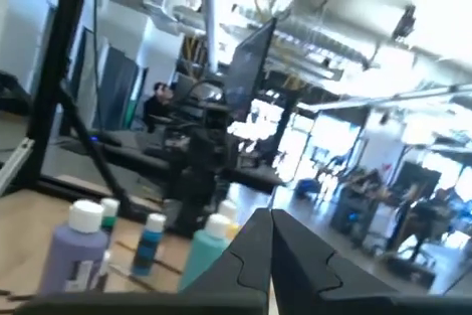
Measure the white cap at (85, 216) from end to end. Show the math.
Real span ≈ 3.0 cm
Endpoints: (83, 233), (87, 201)
Span in pixels = sqrt((87 - 83)^2 + (233 - 201)^2) = 32 px
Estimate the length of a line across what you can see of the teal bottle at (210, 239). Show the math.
Real span ≈ 8.8 cm
Endpoints: (183, 270), (229, 220)
Span in pixels = sqrt((229 - 183)^2 + (270 - 220)^2) = 68 px
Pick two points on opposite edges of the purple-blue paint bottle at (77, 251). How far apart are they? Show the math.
Real span ≈ 4.6 cm
Endpoints: (51, 244), (102, 258)
Span in pixels = sqrt((102 - 51)^2 + (258 - 244)^2) = 53 px
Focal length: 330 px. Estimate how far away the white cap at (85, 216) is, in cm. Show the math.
Distance from the camera = focal length * real span / span in pixels = 330 * 3.0 / 32 = 30.9 cm
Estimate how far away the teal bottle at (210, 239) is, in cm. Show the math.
Distance from the camera = focal length * real span / span in pixels = 330 * 8.8 / 68 = 42.7 cm
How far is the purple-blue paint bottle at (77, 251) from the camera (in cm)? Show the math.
Distance from the camera = focal length * real span / span in pixels = 330 * 4.6 / 53 = 28.6 cm
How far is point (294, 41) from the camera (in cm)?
469.0
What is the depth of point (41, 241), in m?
0.53
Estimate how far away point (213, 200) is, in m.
0.76
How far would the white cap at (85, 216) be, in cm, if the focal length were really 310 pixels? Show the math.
Distance from the camera = focal length * real span / span in pixels = 310 * 3.0 / 32 = 29.1 cm
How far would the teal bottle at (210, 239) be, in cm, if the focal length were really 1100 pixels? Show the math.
Distance from the camera = focal length * real span / span in pixels = 1100 * 8.8 / 68 = 142.4 cm
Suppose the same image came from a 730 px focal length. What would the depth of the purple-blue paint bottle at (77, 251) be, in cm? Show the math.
Distance from the camera = focal length * real span / span in pixels = 730 * 4.6 / 53 = 63.4 cm
